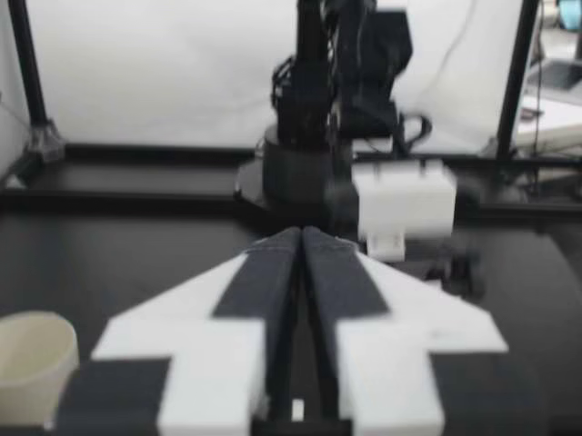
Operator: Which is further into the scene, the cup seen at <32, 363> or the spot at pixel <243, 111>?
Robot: spot at pixel <243, 111>
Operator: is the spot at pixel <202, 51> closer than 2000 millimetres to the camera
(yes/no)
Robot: Yes
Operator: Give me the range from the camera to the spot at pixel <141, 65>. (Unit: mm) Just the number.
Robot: 915
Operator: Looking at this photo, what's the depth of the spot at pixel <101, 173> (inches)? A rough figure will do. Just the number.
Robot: 33
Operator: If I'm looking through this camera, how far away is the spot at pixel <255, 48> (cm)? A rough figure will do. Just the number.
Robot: 93
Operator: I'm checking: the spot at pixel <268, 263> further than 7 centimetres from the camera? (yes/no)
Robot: Yes
